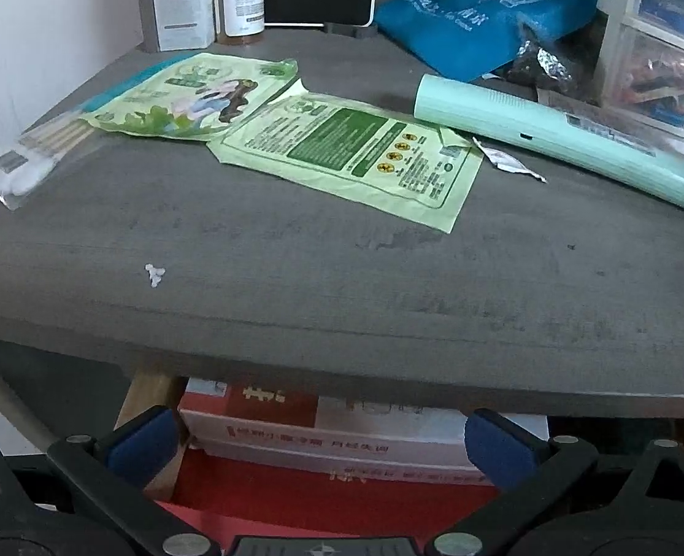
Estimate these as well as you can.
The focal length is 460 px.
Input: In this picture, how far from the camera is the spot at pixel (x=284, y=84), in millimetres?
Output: Roughly 289 millimetres
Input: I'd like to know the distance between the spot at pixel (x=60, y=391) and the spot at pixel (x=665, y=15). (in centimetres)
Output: Roughly 55.0 centimetres
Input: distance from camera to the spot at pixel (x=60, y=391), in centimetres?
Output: Roughly 27.4 centimetres
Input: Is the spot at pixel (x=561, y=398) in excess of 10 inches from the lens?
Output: No
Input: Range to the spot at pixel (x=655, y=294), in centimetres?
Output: Roughly 17.1 centimetres
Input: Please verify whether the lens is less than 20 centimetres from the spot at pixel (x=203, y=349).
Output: Yes
